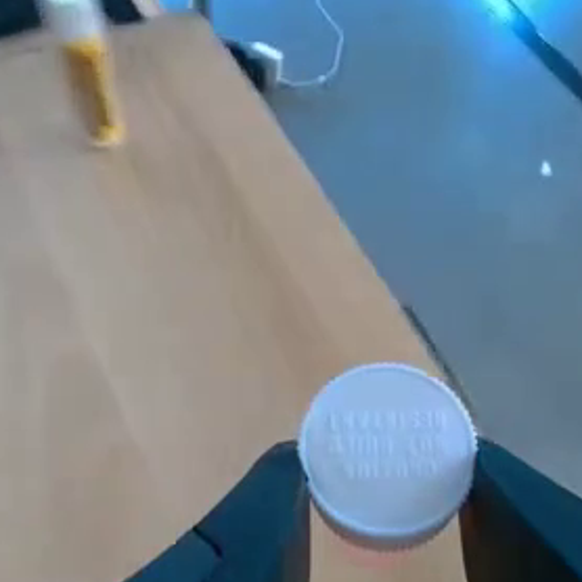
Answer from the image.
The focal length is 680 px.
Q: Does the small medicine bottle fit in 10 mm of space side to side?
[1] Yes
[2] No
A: [2]
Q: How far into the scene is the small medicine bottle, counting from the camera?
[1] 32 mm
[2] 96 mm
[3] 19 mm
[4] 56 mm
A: [2]
